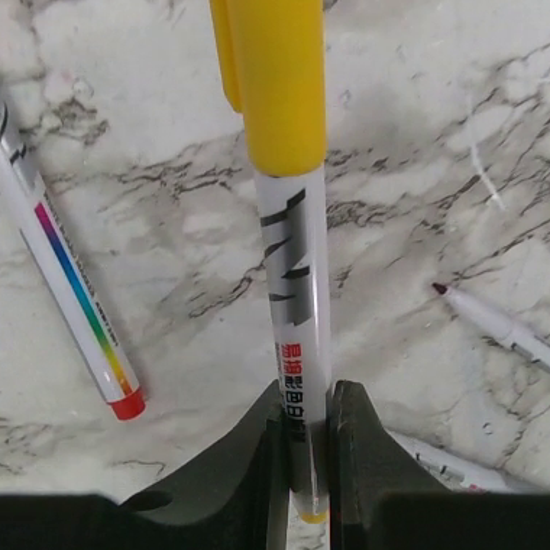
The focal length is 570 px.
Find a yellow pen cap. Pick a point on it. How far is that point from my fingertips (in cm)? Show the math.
Where the fingertips would meet: pixel (315, 393), depth ≈ 14.9 cm
Yellow pen cap: pixel (274, 3), depth ≈ 6.2 cm
Ahead = object depth − fingertip depth = 6.2 − 14.9 = -8.7 cm
Right of the fingertips ≈ 0.0 cm
Down from the fingertips ≈ -5.4 cm
Straight-line distance = √(ahead² + right² + down²) = √((-8.7)² + 0.0² + (-5.4)²) = 10.2 cm
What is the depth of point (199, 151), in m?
0.15
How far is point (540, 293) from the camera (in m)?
0.20
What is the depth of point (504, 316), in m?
0.20
